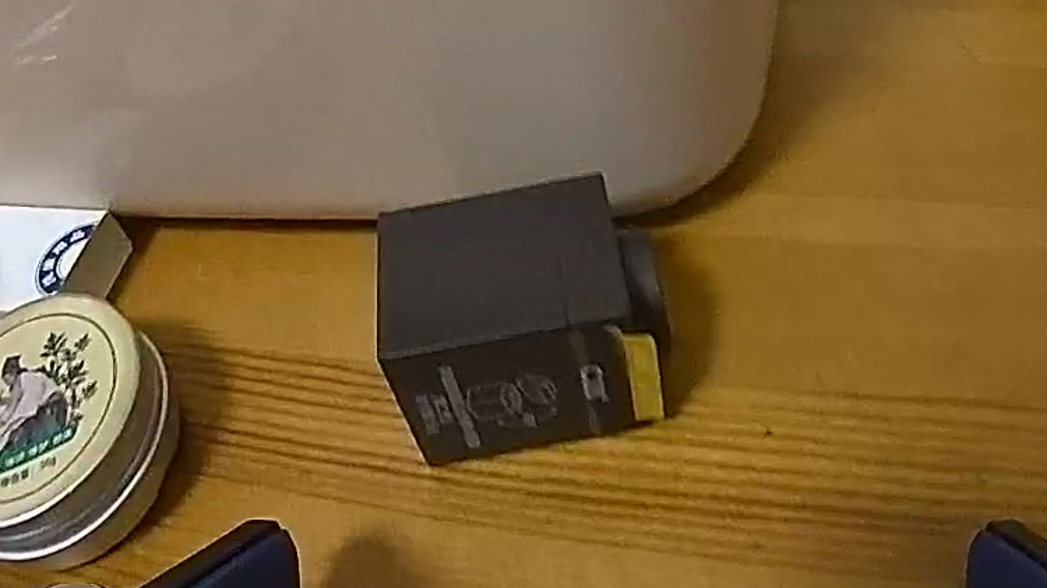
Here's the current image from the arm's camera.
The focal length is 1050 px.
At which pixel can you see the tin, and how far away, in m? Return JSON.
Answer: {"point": [49, 426], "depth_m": 0.164}
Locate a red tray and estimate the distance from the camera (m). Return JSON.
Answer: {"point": null, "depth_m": null}
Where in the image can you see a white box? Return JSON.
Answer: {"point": [27, 252]}
